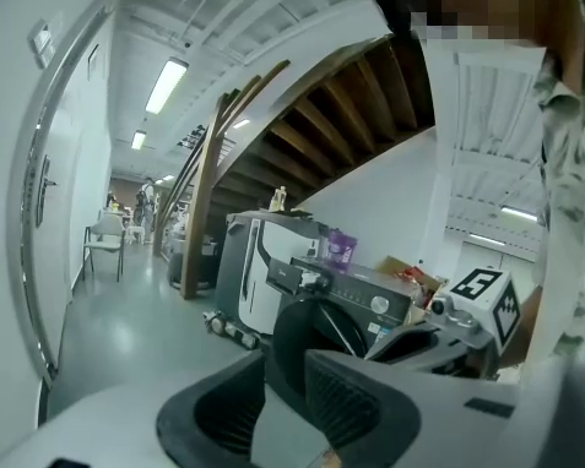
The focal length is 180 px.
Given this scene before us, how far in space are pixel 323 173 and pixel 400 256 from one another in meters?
1.46

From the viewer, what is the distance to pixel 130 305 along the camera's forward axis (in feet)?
4.69

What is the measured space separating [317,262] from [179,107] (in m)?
3.52

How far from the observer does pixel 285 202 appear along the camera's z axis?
2762 millimetres

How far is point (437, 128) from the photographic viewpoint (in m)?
1.67

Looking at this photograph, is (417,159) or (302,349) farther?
(417,159)

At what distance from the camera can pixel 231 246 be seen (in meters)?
1.45

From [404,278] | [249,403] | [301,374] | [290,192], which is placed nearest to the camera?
[249,403]

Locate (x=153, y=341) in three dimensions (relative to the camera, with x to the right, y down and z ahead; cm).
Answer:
(-111.1, 82.9, 109.5)

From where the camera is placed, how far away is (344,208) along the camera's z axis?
2397 millimetres

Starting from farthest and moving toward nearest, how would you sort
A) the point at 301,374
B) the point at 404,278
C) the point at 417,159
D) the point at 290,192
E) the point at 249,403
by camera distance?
the point at 290,192, the point at 417,159, the point at 404,278, the point at 301,374, the point at 249,403

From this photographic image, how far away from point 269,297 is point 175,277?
1.66 m

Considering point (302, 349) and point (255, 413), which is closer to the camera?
point (255, 413)

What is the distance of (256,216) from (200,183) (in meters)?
1.04

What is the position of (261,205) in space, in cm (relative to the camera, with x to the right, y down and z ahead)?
(-41.1, -39.4, 247.5)

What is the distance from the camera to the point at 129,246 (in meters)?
3.45

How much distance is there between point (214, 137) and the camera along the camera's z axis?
1.98 meters

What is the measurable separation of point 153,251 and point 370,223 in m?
4.11

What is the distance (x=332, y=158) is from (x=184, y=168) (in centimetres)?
226.2

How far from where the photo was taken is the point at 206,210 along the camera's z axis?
202.3cm

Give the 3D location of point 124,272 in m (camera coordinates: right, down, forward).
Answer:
(-2.520, 0.507, 2.125)

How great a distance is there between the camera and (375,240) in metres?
2.09
